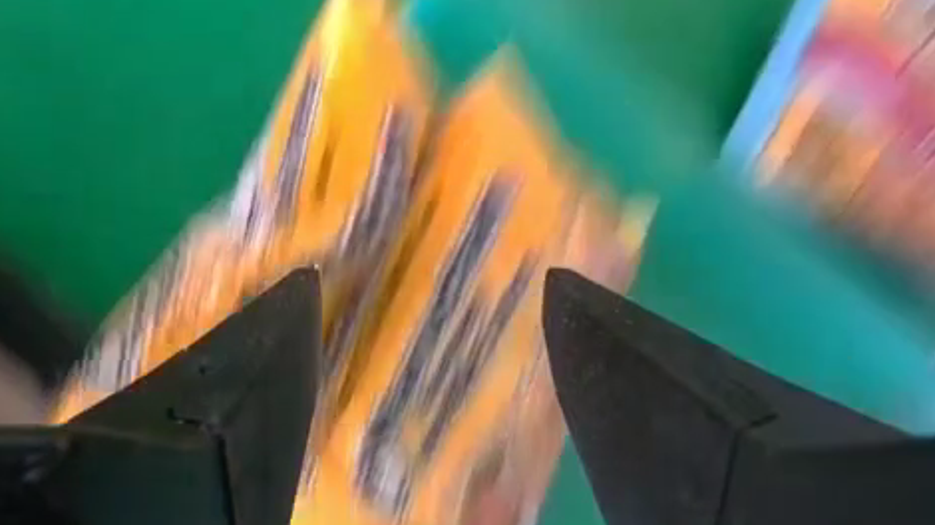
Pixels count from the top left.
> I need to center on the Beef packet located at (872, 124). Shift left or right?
right
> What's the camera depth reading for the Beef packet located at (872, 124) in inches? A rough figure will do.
9
